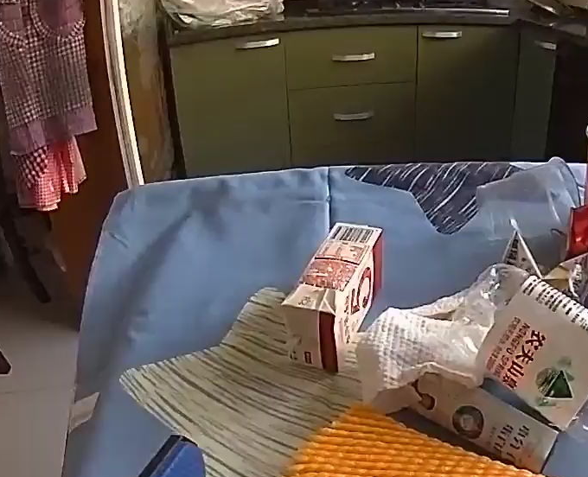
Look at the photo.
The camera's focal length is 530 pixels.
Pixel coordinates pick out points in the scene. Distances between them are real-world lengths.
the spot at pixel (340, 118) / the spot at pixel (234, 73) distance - 0.42 m
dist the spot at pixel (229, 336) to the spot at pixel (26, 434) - 1.24 m
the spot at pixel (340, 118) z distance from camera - 1.92 m
